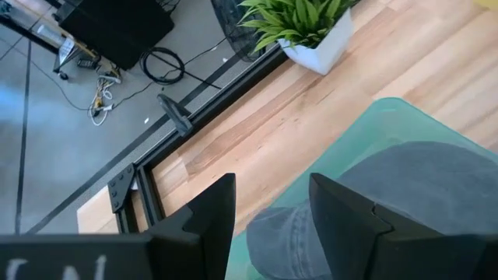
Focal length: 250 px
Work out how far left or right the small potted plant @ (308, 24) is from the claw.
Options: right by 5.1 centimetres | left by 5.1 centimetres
right by 5.1 centimetres
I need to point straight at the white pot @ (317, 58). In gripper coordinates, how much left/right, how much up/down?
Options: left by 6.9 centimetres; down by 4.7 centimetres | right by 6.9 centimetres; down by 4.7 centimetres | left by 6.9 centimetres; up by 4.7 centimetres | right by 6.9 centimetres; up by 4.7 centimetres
right by 6.9 centimetres; up by 4.7 centimetres
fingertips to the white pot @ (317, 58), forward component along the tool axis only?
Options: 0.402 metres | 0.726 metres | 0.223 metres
0.223 metres
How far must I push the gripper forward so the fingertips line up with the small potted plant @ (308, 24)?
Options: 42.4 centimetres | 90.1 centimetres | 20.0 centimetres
20.0 centimetres
